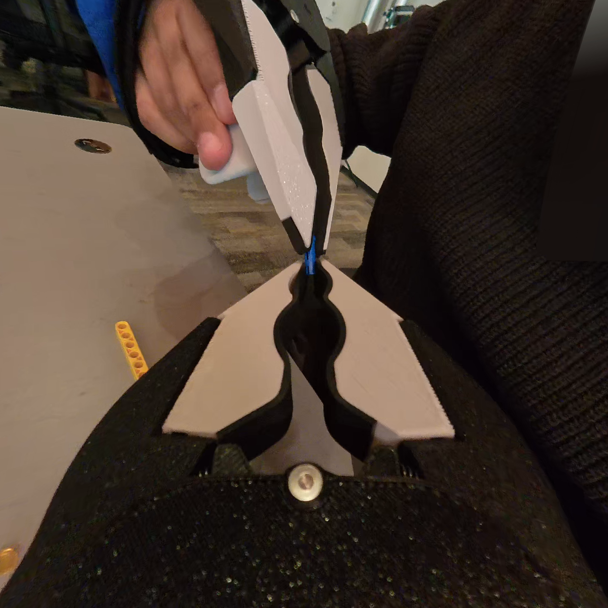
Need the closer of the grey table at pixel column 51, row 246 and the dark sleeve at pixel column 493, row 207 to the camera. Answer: the dark sleeve
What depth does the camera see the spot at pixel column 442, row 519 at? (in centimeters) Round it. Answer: Depth: 5 cm.
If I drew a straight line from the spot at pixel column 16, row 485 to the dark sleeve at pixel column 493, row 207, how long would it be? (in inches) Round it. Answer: Around 11 in, point to point.
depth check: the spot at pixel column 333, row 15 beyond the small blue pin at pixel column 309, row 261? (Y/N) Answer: Y.
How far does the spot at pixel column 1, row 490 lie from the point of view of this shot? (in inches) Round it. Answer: It's about 5 in away.
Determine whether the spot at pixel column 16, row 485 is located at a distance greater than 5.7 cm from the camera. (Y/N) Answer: Y.
